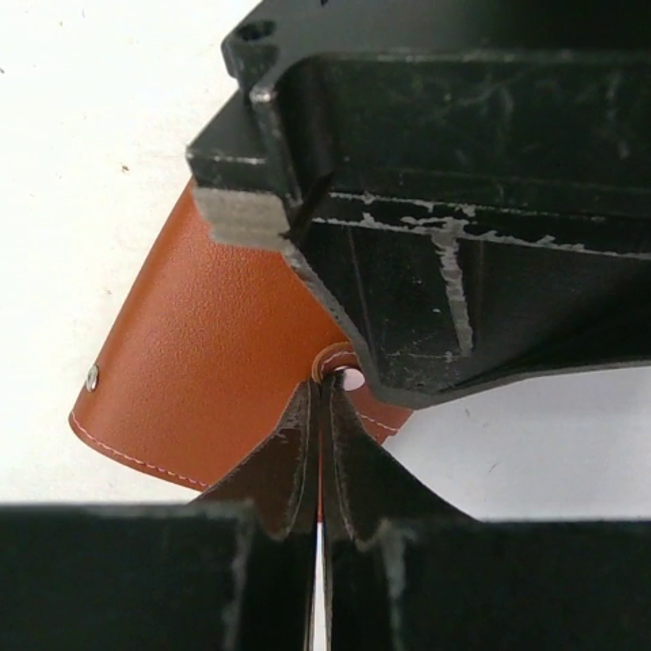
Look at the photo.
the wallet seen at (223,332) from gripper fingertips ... 29 millimeters
